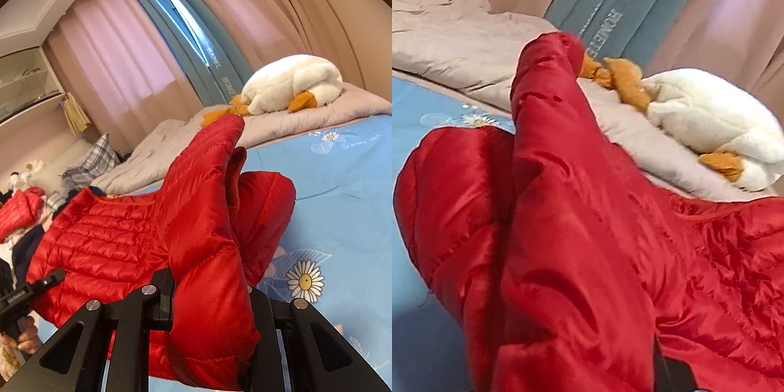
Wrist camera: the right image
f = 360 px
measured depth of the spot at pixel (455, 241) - 108 mm
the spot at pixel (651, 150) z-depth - 766 mm
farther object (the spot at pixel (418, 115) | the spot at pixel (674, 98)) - The spot at pixel (674, 98)
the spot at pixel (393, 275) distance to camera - 264 mm
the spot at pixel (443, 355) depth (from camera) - 230 mm
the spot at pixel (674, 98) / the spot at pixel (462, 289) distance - 877 mm
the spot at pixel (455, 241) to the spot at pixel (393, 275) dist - 203 mm
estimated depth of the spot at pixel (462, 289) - 99 mm
